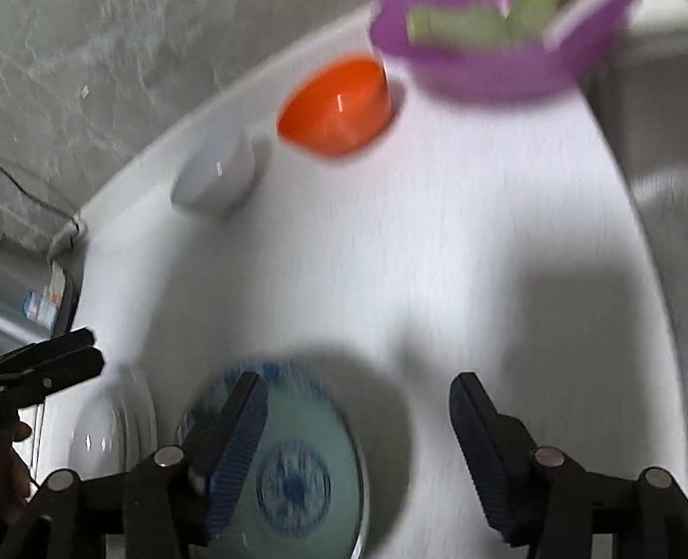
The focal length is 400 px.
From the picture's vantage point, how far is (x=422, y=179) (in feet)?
0.967

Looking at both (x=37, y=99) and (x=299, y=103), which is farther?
(x=37, y=99)

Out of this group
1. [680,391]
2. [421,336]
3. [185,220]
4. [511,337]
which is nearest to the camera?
[680,391]

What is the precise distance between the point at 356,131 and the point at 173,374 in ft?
0.951

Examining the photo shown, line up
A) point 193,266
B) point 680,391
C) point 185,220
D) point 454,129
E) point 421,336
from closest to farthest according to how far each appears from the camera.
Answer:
point 680,391 → point 421,336 → point 454,129 → point 193,266 → point 185,220

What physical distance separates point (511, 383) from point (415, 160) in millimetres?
192

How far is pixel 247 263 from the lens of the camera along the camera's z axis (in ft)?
1.212

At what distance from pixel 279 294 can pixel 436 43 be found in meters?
0.235

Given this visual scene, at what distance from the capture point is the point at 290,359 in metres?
0.291

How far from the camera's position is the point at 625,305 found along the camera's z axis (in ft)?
0.582

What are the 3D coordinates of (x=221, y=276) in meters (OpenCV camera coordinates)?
(-0.123, -0.003, 0.383)

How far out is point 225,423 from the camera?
0.300 feet

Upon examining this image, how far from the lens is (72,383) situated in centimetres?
20.4

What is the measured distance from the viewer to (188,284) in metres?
0.414

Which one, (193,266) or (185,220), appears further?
(185,220)

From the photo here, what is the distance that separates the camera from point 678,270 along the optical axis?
0.336 m

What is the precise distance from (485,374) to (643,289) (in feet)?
0.344

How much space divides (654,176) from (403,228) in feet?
1.204

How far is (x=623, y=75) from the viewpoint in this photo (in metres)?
0.278

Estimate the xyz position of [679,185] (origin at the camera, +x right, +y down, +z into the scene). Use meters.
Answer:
(0.420, -0.119, 0.354)

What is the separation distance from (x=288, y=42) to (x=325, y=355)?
1.178 feet

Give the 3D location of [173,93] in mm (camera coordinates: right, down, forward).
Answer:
(-237, -255, 465)

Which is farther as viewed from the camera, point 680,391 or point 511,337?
point 511,337
